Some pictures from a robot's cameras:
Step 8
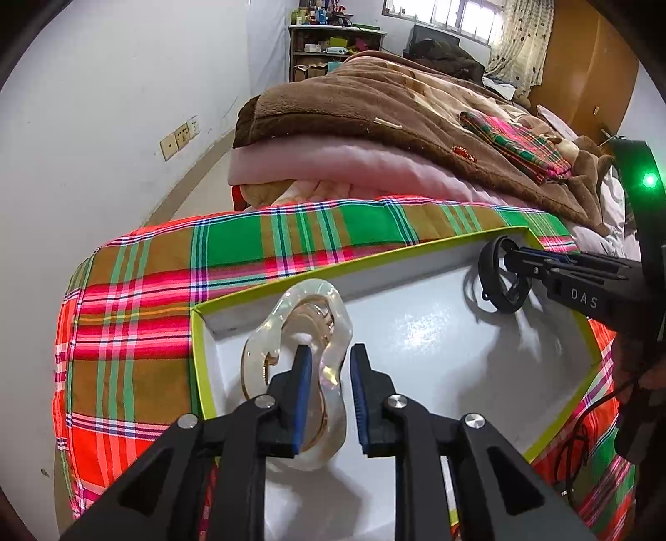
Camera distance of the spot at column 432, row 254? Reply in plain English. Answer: 16.6 cm from the camera.
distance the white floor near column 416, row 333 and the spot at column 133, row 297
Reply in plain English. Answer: approx 20.7 cm
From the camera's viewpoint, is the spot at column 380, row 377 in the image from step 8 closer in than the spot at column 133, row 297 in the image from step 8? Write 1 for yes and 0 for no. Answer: 1
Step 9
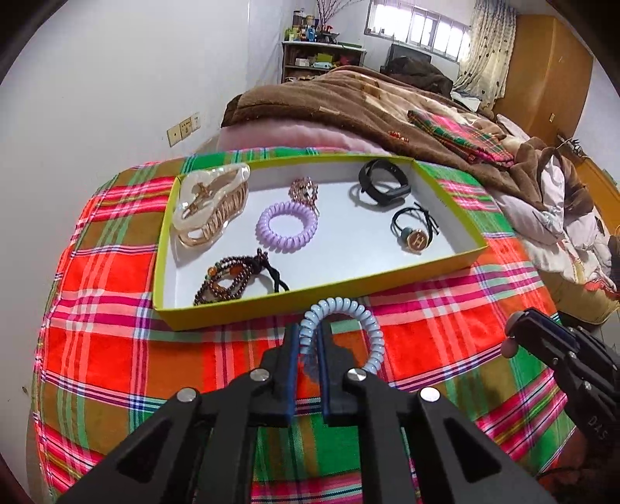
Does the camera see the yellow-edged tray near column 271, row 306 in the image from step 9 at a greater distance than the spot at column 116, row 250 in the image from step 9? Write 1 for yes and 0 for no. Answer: 0
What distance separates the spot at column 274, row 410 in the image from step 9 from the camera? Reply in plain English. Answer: Maybe 6.7 cm.
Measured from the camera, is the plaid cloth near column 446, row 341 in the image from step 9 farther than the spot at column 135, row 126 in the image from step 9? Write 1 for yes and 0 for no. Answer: 0
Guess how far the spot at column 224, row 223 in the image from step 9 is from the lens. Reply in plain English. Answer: About 20.1 cm.
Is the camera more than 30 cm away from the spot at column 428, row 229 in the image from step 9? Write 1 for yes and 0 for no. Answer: 0
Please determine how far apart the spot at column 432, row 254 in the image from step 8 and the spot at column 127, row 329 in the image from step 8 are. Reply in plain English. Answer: About 22.4 cm, straight-line.
